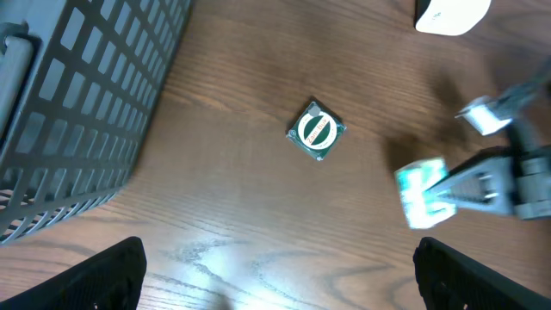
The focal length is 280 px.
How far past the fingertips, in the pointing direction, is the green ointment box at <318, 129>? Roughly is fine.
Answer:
0.31 metres
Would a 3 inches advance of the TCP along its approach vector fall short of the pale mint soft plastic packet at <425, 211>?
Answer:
yes
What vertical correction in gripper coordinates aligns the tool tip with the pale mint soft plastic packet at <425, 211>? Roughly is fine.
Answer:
0.14 metres down
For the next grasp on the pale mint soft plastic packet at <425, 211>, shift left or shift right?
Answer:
right
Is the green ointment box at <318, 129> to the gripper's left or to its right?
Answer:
right
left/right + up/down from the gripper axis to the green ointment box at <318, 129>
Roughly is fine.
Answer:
0.06 metres right and 0.07 metres down
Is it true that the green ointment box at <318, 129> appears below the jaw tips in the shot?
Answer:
no
